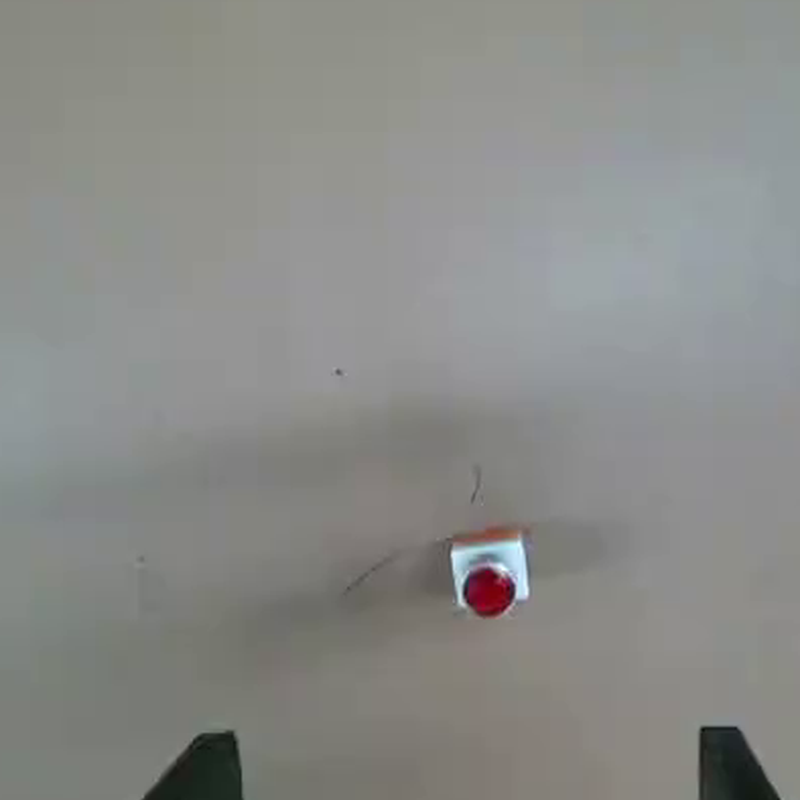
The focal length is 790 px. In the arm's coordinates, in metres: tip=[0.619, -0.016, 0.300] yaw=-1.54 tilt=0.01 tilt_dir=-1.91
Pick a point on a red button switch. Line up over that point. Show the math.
Red button switch: at (488, 575)
Going straight down, the gripper lands at: (503, 495)
Gap right in the picture ≈ -0.006 m
Gap up in the picture ≈ -0.027 m
Picture right, in the arm's axes = (cos(yaw), sin(yaw)) = (cos(-1.54), sin(-1.54)) = (0.031, -1.000)
Picture up, in the arm's axes = (-sin(yaw), cos(yaw)) = (1.000, 0.031)
Move = gap right * picture right + gap up * picture up = -0.006 * (0.031, -1.000) + (-0.027) * (1.000, 0.031) = (-0.027, 0.005) m
Target = tip + move = (0.619, -0.016) + (-0.027, 0.005) = (0.592, -0.011) m
Distance to move = sqrt((-0.027)^2 + 0.005^2) = 0.027 m
Lined up to begin with (within 0.02 m)? 0.027 >= 0.02, so no
